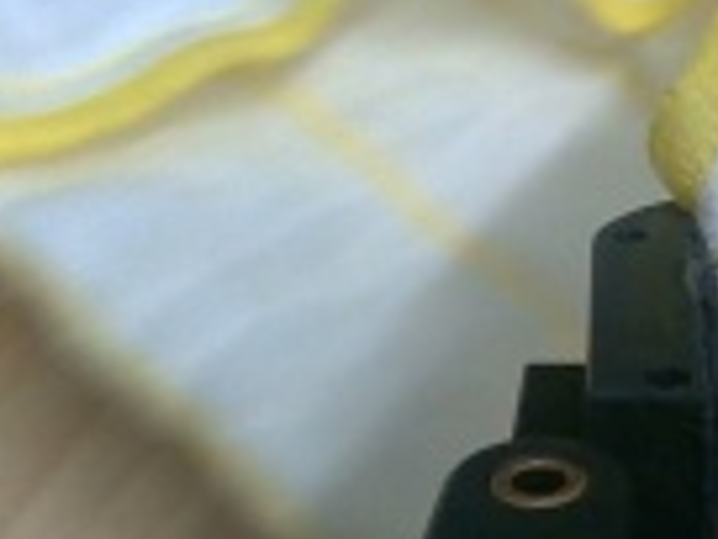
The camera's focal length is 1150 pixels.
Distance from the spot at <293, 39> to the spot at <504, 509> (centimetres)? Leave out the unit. 10.5
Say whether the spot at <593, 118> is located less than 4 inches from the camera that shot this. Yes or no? no
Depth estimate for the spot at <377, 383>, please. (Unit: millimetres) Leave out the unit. 137
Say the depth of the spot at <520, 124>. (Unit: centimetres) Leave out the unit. 16.9
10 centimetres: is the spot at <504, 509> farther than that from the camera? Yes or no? no
